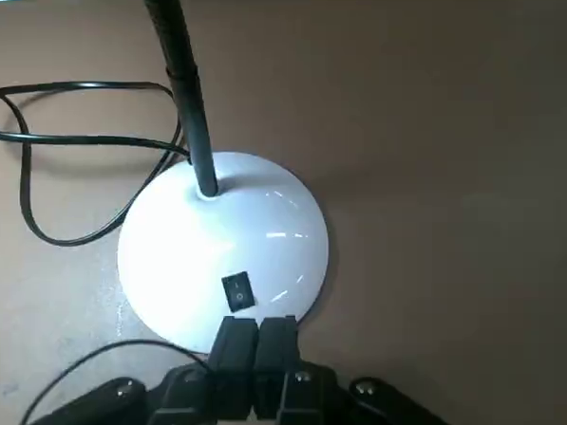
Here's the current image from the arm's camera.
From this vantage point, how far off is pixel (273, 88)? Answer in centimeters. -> 30.6 cm
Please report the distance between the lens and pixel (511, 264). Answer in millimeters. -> 263 mm
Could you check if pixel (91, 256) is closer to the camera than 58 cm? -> yes
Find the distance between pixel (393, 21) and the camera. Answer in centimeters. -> 34.3 cm
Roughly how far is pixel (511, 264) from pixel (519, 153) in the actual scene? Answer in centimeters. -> 9.8 cm
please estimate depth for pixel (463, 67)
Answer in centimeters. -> 32.9 cm
